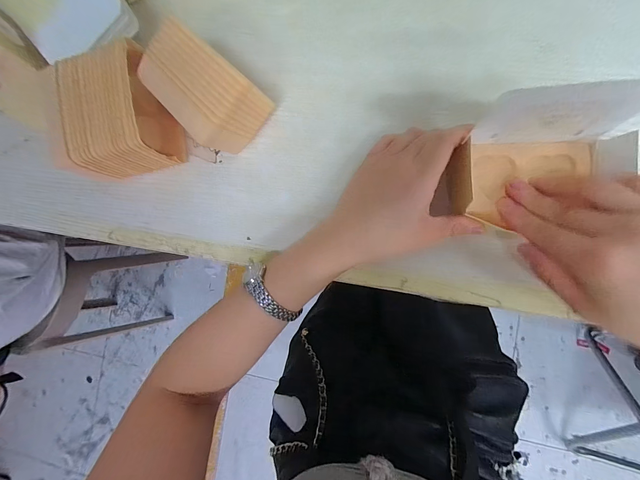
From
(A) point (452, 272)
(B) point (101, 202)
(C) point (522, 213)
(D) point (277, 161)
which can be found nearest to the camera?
(C) point (522, 213)

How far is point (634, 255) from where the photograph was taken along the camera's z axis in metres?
0.162

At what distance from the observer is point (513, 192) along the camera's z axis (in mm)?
232

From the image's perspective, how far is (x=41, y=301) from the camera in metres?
0.614

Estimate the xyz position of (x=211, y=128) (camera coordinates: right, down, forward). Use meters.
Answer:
(-0.091, -0.093, 0.244)

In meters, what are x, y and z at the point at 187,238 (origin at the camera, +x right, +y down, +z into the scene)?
(-0.139, -0.001, 0.306)

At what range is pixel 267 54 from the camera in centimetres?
30.0

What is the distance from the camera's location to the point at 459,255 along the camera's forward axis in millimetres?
260

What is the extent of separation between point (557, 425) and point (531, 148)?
106.5 centimetres

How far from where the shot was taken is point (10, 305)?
21.89 inches

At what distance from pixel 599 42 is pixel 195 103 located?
0.349 m

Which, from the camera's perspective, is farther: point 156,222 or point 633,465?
point 633,465

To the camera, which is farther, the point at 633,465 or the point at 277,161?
the point at 633,465

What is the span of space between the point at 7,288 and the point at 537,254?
825mm

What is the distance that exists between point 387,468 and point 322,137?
0.333 meters

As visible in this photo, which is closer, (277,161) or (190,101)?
(190,101)

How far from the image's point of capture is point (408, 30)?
27.6cm

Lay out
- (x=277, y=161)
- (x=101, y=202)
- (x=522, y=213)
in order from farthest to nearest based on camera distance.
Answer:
(x=101, y=202)
(x=277, y=161)
(x=522, y=213)

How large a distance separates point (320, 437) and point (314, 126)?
1.169 ft

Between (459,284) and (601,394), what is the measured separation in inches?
40.03

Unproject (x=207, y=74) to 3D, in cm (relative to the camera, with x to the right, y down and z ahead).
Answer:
(-9.1, -13.4, 23.6)

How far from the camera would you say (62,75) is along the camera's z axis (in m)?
0.257

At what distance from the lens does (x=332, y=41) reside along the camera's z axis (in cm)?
28.4
